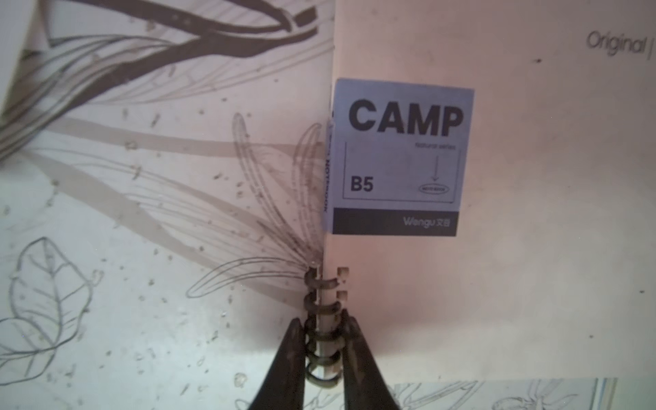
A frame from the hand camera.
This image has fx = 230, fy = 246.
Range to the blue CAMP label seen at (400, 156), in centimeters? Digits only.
9.4

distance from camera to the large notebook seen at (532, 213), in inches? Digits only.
4.0

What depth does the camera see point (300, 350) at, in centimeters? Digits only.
8.2

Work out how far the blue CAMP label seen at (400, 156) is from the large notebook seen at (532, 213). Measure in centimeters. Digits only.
6.5

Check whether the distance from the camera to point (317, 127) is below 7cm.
No.

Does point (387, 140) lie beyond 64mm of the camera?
Yes.

